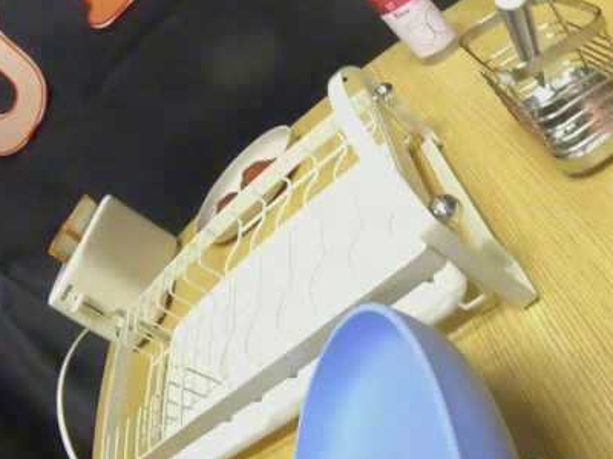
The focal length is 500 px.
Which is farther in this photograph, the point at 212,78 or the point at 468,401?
the point at 212,78

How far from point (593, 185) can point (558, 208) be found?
0.026 meters

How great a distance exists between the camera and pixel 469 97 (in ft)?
1.384

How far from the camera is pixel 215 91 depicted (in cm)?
81.9

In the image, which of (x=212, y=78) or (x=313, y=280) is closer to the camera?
(x=313, y=280)

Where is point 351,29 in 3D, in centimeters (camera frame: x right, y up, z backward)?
(4.8, 36.5, -75.1)

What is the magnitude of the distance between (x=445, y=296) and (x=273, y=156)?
0.517 metres

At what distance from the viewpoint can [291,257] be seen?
0.462 m

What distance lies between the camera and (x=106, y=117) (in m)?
0.839

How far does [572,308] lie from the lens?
0.694ft

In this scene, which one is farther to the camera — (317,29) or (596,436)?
(317,29)

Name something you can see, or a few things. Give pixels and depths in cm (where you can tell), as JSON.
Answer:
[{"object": "wire basket", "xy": [566, 83]}, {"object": "white wire dish rack", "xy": [284, 303]}, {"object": "small bottle", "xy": [402, 5], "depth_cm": 47.5}, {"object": "light blue plate", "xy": [383, 436]}, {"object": "white box", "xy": [114, 262], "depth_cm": 63.9}]

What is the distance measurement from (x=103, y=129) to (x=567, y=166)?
2.686ft

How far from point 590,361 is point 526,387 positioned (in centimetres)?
3.4

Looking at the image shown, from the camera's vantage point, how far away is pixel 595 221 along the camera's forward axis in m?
0.232

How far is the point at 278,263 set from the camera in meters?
0.477

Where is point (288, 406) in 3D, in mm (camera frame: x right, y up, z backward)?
(-17, -122, -295)

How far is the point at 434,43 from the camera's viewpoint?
0.502 meters
